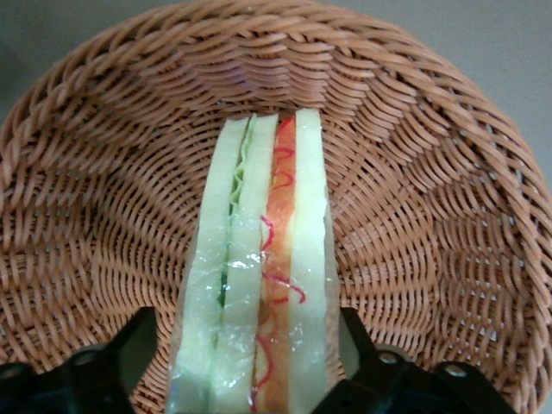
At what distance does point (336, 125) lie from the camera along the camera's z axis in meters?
0.18

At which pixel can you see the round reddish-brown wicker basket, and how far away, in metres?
(103,216), 0.203 metres

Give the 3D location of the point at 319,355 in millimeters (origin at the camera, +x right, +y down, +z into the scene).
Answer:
(13, 47, 109)

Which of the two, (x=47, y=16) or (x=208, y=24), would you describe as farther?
(x=47, y=16)

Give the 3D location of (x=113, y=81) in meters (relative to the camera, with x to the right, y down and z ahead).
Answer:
(-0.074, -0.058, 0.149)

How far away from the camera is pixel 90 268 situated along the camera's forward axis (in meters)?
0.21

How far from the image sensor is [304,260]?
0.12 m

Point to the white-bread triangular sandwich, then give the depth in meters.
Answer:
(259, 285), 0.112 meters

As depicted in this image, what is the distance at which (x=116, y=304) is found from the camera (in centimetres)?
21.6

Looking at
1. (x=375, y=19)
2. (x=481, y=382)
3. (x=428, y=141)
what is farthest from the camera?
(x=428, y=141)

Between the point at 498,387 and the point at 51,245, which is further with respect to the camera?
the point at 51,245

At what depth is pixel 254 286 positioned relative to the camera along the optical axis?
0.11 meters

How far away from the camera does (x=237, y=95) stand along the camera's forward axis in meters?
0.17

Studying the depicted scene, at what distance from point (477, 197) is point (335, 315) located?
8.8cm

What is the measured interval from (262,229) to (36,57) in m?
0.19

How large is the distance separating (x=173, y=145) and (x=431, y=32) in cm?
15.4

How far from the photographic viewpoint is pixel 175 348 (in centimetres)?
10.9

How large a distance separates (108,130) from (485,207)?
19.0 cm

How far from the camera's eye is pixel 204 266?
117mm
